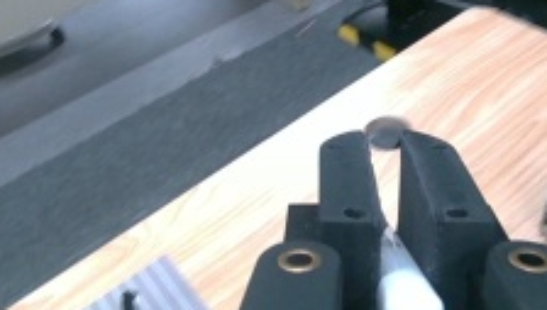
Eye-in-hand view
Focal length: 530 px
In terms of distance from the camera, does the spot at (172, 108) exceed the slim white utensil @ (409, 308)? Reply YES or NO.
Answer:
YES
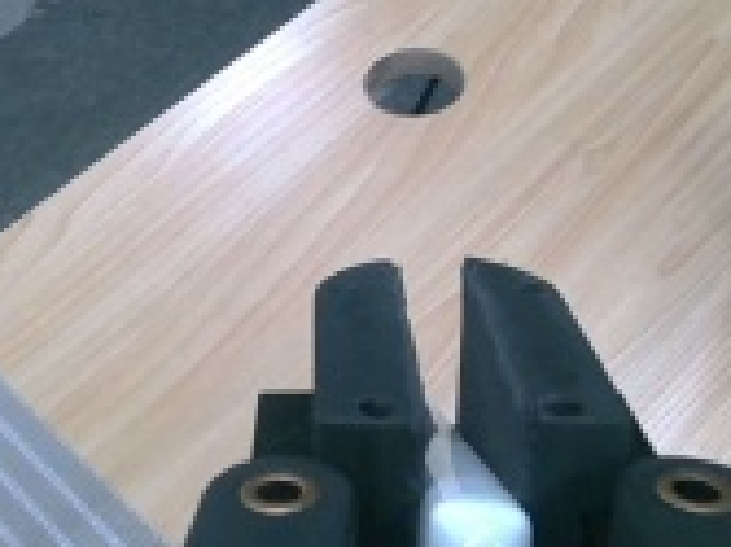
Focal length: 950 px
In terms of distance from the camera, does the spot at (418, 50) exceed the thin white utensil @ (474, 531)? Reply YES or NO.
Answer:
YES
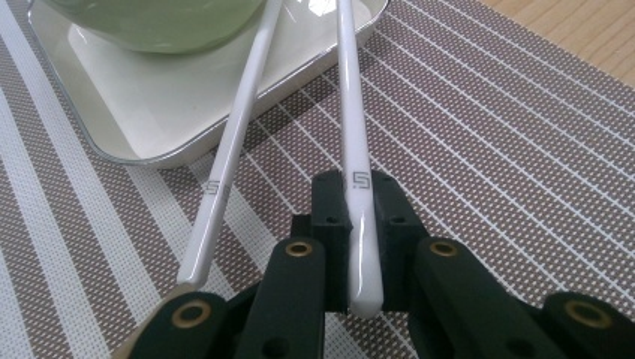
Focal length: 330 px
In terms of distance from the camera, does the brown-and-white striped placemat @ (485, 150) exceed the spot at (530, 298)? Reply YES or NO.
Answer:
YES
